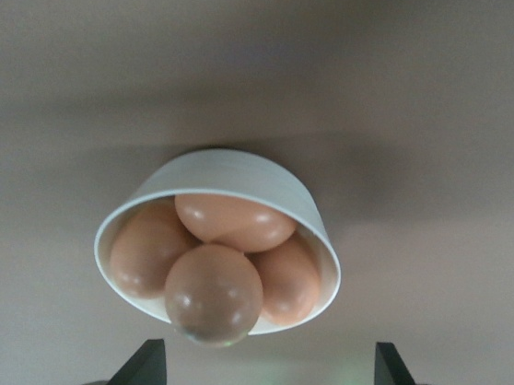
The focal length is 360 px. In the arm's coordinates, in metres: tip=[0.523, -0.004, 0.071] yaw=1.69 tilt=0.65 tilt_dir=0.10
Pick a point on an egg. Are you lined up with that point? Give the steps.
Egg: pixel (238, 223)
Spot straight below the gripper: (275, 302)
Gap right in the image ≈ -0.015 m
Gap up in the image ≈ 0.047 m
Image right, in the arm's axes = (cos(yaw), sin(yaw)) = (cos(1.69), sin(1.69)) = (-0.119, 0.993)
Image up, in the arm's axes = (-sin(yaw), cos(yaw)) = (-0.993, -0.119)
Move = gap right × image right + gap up × image up = -0.015 × (-0.119, 0.993) + 0.047 × (-0.993, -0.119) = (-0.045, -0.020) m
Target = tip + move = (0.523, -0.004) + (-0.045, -0.020) = (0.478, -0.024) m
Length of the move = √((-0.045)² + (-0.020)²) = 0.049 m
Lined up (within 0.02 m)? 0.049 ≥ 0.02, so no
